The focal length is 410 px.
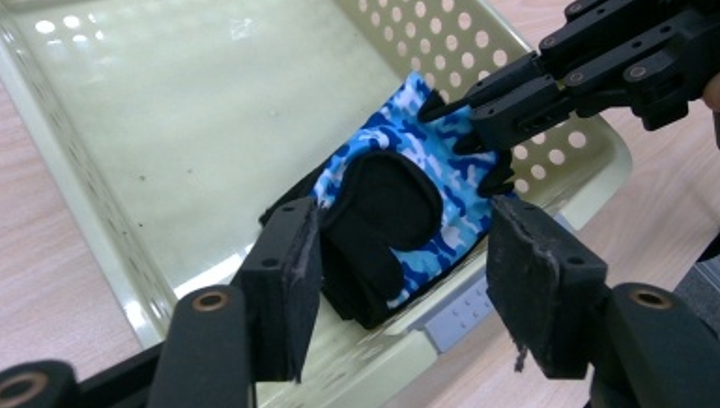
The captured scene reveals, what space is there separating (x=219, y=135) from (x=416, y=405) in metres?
0.174

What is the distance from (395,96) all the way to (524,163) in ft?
0.284

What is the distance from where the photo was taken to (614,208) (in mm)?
285

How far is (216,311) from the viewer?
0.220 feet

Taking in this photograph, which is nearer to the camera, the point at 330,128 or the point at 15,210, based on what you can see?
the point at 15,210

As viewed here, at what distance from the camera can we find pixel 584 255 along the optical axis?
7.2 centimetres

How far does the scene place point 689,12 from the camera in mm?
147

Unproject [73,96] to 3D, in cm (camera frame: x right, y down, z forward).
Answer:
(-15.0, -5.7, 21.6)

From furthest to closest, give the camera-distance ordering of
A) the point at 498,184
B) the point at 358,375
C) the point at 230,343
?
the point at 498,184, the point at 358,375, the point at 230,343

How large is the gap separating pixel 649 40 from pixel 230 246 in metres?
0.201

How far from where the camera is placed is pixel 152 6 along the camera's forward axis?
259 mm

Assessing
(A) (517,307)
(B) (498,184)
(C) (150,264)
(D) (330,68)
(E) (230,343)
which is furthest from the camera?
(D) (330,68)

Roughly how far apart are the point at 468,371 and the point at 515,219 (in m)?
0.144

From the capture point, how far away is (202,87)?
0.241 m

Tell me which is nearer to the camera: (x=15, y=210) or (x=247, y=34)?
(x=15, y=210)

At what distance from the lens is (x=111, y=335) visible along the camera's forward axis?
0.176 metres

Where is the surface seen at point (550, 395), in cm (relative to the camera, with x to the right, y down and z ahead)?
(10.1, 10.1, 21.1)

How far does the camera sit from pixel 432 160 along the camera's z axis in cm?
21.1

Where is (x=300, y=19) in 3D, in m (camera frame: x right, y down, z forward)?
(-0.042, -0.131, 0.288)

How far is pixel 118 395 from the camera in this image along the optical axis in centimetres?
6.4

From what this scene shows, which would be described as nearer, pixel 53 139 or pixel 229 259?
pixel 53 139

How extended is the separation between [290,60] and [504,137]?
15.4cm
